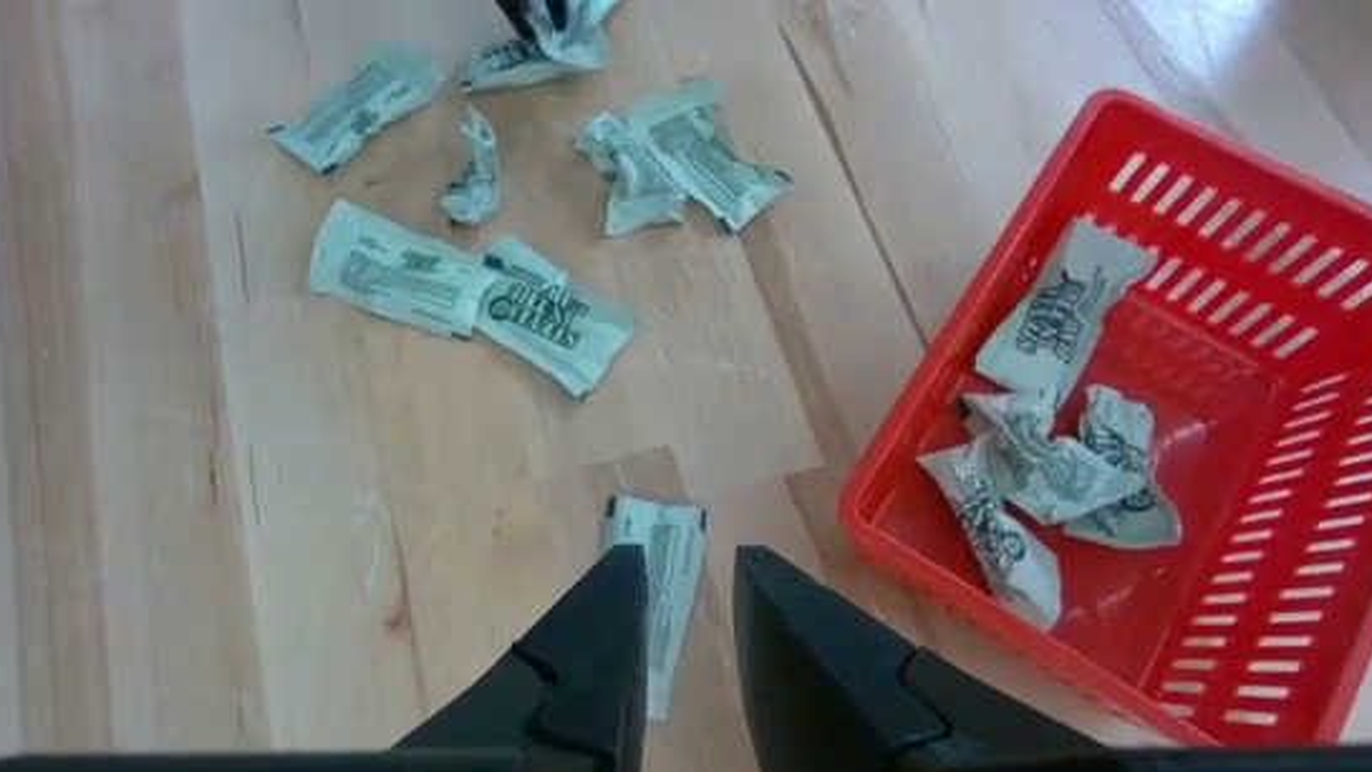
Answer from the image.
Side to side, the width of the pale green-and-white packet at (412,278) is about 3.0 centimeters.
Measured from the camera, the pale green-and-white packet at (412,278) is 27.2 centimeters away.
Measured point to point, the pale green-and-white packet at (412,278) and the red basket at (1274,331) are 26.9 centimeters apart.
